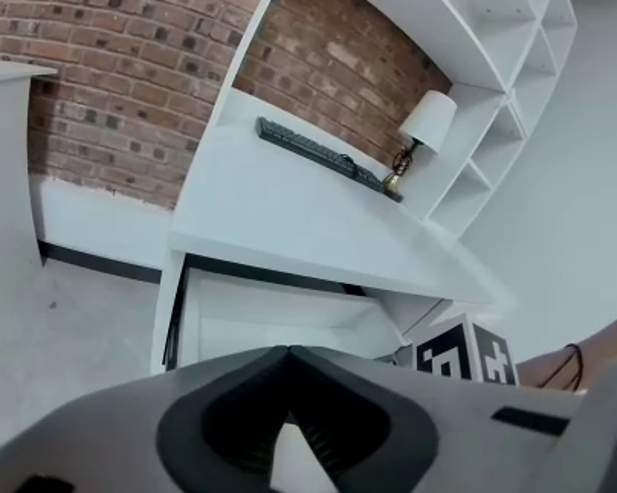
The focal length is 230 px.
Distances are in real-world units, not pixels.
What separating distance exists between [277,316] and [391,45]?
91.2 centimetres

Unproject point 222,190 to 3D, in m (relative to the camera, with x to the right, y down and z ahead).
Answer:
(-0.084, -0.055, 0.212)

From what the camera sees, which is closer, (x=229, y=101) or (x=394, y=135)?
(x=229, y=101)

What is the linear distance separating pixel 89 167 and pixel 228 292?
0.770m

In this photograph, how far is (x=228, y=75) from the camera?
1.129ft

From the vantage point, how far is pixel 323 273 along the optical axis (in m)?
0.197

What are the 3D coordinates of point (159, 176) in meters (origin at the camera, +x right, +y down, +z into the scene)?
(-0.512, -0.243, 0.681)

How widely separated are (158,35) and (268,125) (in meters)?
0.431

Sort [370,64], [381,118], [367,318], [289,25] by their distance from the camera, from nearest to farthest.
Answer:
[367,318]
[289,25]
[370,64]
[381,118]

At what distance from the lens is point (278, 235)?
0.197 meters

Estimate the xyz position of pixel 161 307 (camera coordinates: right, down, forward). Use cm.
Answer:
(-14.0, 6.0, 19.3)

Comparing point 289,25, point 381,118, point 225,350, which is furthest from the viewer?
point 381,118

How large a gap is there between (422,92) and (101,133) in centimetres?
116.3

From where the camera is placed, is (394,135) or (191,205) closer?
(191,205)

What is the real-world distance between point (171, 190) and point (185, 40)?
1.613 feet

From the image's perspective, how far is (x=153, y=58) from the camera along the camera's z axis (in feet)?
1.490

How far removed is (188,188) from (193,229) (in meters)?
0.062

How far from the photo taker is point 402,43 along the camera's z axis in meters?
0.623

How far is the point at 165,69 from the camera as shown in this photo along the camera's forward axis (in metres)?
0.486

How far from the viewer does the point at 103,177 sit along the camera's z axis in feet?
1.986

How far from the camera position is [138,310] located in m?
0.782

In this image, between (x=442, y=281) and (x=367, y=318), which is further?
(x=367, y=318)

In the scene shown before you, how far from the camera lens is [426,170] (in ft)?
2.520
